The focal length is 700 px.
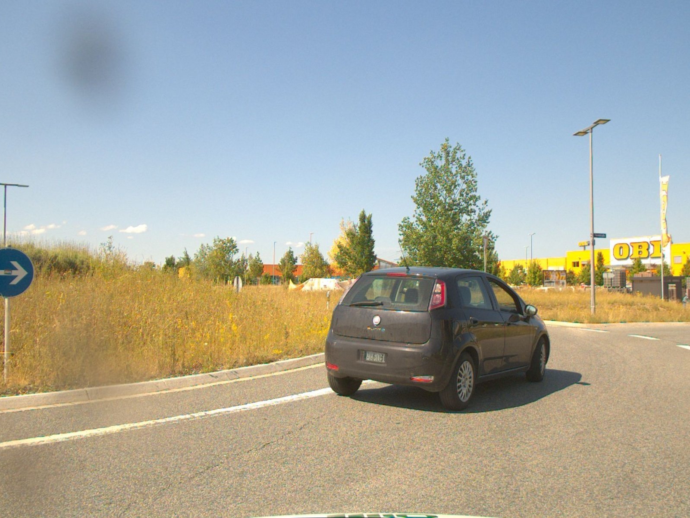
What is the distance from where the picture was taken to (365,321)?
714 cm

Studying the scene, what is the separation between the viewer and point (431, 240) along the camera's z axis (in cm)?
4866

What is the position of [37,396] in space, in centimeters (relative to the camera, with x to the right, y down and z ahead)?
(-327, 139, 741)

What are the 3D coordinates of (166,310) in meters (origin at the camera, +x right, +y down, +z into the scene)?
(-3.48, 0.95, 13.62)

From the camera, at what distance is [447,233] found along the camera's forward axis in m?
48.7

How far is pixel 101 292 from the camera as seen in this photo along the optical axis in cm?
1447

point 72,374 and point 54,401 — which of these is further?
point 72,374

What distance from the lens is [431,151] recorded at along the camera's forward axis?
50130 millimetres

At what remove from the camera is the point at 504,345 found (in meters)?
8.30

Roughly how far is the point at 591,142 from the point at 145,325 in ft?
65.1

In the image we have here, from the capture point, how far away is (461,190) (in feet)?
162

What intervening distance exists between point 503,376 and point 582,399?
35.7 inches

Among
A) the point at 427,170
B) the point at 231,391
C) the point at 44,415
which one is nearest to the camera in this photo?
the point at 44,415

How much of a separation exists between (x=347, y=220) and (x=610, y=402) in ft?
220

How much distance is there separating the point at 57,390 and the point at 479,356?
15.8 feet

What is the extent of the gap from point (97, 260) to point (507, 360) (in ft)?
38.4

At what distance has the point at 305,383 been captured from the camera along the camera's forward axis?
29.3 feet

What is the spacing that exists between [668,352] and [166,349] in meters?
9.36

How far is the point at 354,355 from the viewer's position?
23.9 ft

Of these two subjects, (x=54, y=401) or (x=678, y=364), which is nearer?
(x=54, y=401)

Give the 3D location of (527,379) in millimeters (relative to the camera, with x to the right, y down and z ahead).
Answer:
(2407, 1513, 9182)

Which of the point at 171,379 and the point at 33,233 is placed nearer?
the point at 171,379

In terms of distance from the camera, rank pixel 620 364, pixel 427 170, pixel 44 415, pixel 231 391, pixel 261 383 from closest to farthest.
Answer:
pixel 44 415, pixel 231 391, pixel 261 383, pixel 620 364, pixel 427 170
